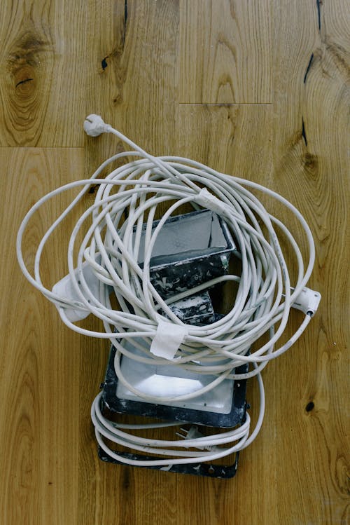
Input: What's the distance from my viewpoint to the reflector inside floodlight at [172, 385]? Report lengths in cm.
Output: The reflector inside floodlight at [172, 385] lies at roughly 131.6 centimeters from the camera.
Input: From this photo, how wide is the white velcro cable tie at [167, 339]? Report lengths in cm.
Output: Measured across, the white velcro cable tie at [167, 339] comes to 4.0 centimeters.
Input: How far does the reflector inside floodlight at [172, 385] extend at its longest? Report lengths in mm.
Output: The actual length of the reflector inside floodlight at [172, 385] is close to 190 millimeters.
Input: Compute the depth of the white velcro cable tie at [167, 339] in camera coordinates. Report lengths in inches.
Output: The estimated depth of the white velcro cable tie at [167, 339] from the camera is 47.6 inches.
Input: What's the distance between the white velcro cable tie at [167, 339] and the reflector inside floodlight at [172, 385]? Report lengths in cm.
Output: The vector from the white velcro cable tie at [167, 339] to the reflector inside floodlight at [172, 385] has a length of 13.8 centimeters.
